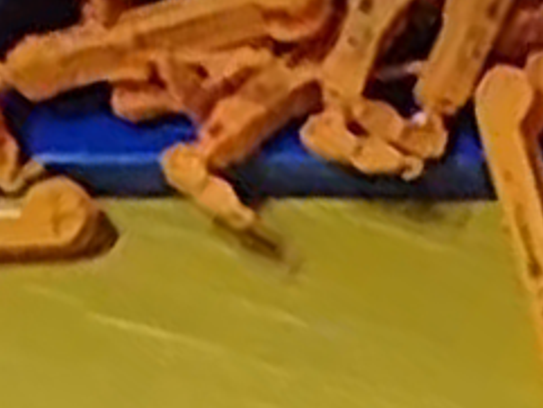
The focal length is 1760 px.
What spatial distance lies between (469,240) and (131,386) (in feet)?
0.315

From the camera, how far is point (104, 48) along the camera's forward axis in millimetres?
461

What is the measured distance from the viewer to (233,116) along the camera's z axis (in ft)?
1.502

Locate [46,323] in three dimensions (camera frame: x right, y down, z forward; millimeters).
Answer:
(-58, 31, 459)

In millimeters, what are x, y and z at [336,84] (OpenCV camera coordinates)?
(17, -31, 454)

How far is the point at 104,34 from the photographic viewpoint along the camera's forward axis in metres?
0.459

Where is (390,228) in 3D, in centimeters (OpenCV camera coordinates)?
(3.2, 0.7, 46.7)

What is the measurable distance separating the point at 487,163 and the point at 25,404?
0.435 ft

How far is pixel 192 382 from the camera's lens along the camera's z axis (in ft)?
1.456

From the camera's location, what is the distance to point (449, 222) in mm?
467

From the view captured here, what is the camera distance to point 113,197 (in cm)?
47.8

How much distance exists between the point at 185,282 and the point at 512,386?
0.092m

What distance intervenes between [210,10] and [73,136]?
0.053 m

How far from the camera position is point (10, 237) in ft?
1.511

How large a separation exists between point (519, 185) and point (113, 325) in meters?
0.110

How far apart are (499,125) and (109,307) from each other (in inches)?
4.39

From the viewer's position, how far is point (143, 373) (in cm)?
44.7

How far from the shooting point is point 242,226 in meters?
0.448
